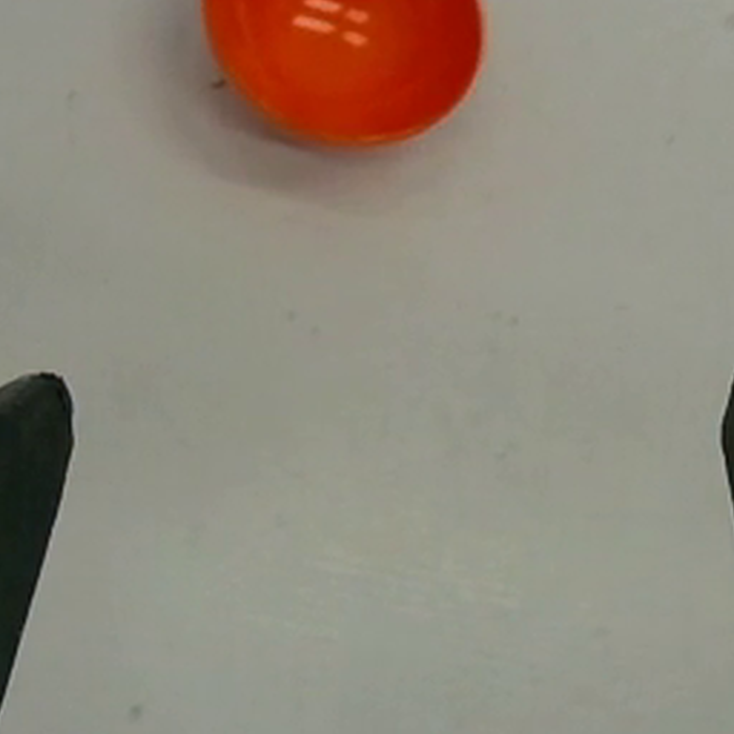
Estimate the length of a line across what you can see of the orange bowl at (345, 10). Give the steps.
True size ~ 10.9 cm
Edges: (207, 15), (480, 15)
Apparent size = 480 - 207 = 273 px
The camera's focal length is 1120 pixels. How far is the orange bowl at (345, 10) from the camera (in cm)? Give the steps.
Depth = focal length * true size / apparent size = 1120 * 10.9 / 273 = 44.7 cm
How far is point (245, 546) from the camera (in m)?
0.412
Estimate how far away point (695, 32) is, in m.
0.555
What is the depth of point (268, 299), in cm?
44.5
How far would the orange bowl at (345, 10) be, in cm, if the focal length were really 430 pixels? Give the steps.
Depth = focal length * true size / apparent size = 430 * 10.9 / 273 = 17.2 cm
